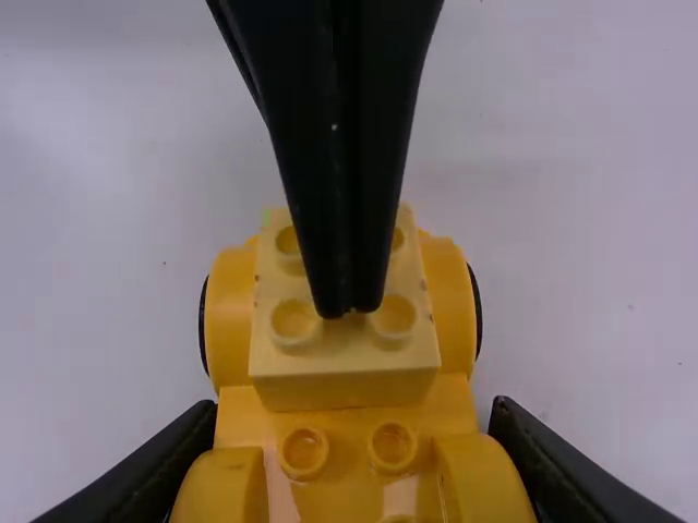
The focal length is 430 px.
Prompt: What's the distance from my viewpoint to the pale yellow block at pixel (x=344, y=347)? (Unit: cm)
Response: 7.0

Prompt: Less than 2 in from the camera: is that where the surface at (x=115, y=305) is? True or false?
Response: false

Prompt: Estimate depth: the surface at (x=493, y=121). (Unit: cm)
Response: 16.7

